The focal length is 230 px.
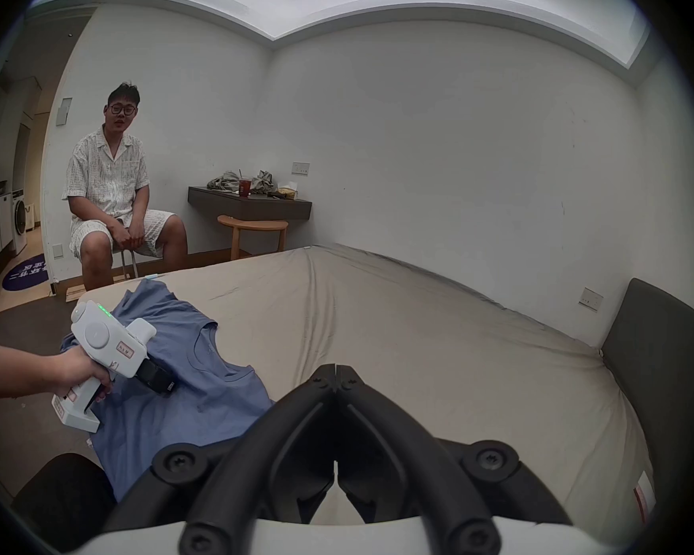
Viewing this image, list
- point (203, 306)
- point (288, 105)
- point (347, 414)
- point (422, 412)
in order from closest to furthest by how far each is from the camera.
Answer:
point (347, 414), point (422, 412), point (203, 306), point (288, 105)

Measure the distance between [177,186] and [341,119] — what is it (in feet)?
4.827

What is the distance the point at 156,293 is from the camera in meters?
0.520

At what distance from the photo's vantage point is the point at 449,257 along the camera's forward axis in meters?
1.248

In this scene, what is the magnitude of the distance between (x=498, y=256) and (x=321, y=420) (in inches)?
53.01

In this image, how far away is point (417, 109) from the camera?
1.112m

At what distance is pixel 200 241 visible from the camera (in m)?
1.850

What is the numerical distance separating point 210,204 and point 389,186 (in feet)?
4.141

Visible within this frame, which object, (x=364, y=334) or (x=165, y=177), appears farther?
(x=165, y=177)

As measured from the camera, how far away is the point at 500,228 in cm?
105.8

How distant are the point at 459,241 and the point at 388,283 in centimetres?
53.2

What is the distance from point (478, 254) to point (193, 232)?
228.0 cm

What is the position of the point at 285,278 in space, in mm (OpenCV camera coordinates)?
(-240, 6, 867)

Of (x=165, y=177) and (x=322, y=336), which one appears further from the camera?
(x=165, y=177)

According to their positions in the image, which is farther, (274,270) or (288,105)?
(288,105)

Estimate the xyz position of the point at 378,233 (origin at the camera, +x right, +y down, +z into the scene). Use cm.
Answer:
(20.8, -28.7, 144.3)

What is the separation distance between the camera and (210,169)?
65.70 inches

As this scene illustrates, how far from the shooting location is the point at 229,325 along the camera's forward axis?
52.7cm

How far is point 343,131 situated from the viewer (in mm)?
1393

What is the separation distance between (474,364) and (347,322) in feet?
1.336

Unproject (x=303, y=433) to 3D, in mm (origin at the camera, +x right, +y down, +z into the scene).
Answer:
(-14, 54, 65)

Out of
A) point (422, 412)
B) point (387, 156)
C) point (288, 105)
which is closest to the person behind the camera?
point (422, 412)

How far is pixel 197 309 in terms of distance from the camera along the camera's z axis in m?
0.523
